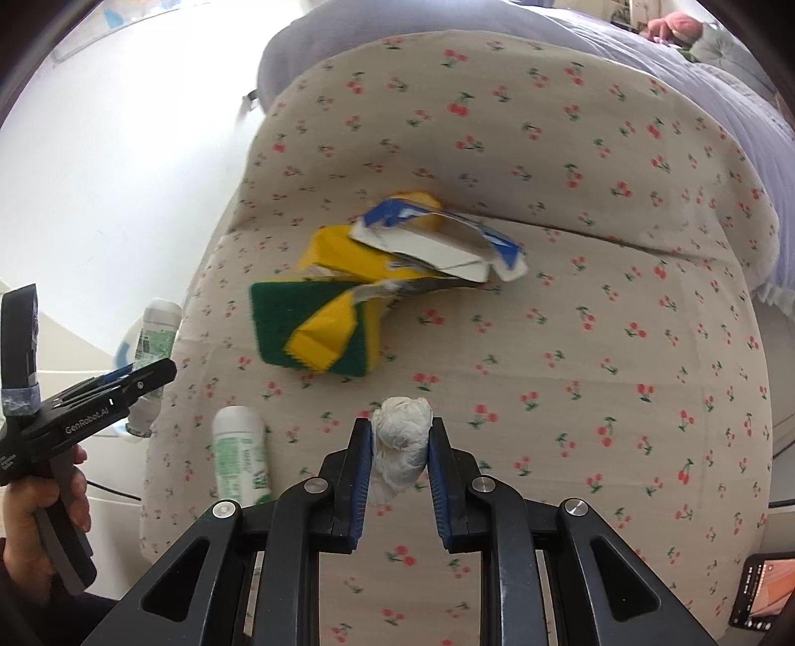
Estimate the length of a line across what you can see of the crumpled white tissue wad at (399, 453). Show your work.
Physical size ≈ 4.4 cm
Edges: (398, 494), (402, 396)
Size in the image = √((402 − 398)² + (494 − 396)²) = 98 px
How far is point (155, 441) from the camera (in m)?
0.225
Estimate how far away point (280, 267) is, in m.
0.267
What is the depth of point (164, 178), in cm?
55.4
